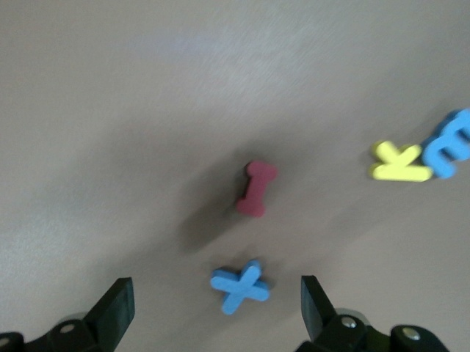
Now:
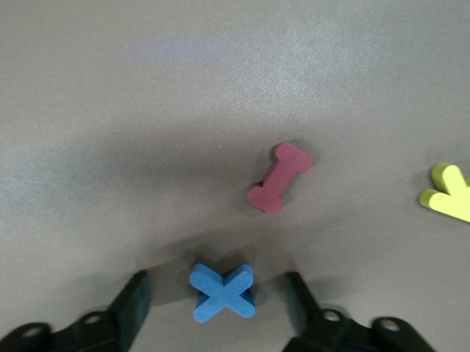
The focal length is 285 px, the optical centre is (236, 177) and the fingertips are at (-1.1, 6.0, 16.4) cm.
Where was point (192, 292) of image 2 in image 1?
[216, 293]
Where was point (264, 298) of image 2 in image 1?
[273, 283]
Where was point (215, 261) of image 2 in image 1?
[227, 264]
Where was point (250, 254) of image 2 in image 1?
[253, 250]
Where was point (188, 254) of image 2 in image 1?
[204, 264]
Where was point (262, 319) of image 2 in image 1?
[277, 299]
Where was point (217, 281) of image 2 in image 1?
[233, 279]
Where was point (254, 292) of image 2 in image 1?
[264, 279]
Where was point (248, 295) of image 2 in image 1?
[260, 282]
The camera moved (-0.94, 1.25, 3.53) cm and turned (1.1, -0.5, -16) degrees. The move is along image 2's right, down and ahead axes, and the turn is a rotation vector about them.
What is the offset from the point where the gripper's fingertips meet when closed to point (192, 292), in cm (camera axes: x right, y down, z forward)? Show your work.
In image 1: (216, 293)
Lens distortion: small
With the camera's turn undone = (216, 293) rotated by (-1.1, 0.5, 16) degrees = (186, 289)
Parallax in x = 186 − 192 = -6 px, too small to triangulate
Depth ≈ 14.9 cm
Right of the camera = (x − centre x) × depth / focal length = (192 − 236) × 14.9 / 285 = -2.3 cm
Down from the camera = (y − centre y) × depth / focal length = (292 − 177) × 14.9 / 285 = 6.0 cm
Offset = (right, down, depth) − fingertips = (-2.3, 6.0, 14.9) − (-1.1, 6.0, 16.4) = (-1.2, 0.0, -1.5) cm
Between the fingers? yes
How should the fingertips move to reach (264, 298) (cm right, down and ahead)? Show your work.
In image 1: (273, 283)
Lens distortion: small
With the camera's turn undone = (273, 283) rotated by (-1.1, 0.5, 16) degrees = (244, 296)
Parallax in x = 244 − 264 = -20 px
Pixels from centre = 244 − 236 = 8 px
Depth = (focal length × move right − pixels from centre × move ahead) / parallax = (285 × (-0.94) − 8 × 3.53) / (-20) = (-267.9 − 28.24) / (-20) = -296.14 / (-20) = 14.8 cm
Right of the camera = (x − centre x) × depth / focal length = (264 − 236) × 14.8 / 285 = 1.5 cm
Down from the camera = (y − centre y) × depth / focal length = (298 − 177) × 14.8 / 285 = 6.3 cm
Offset = (right, down, depth) − fingertips = (1.5, 6.3, 14.8) − (-1.1, 6.0, 16.4) = (2.6, 0.3, -1.6) cm
Between the fingers? maybe
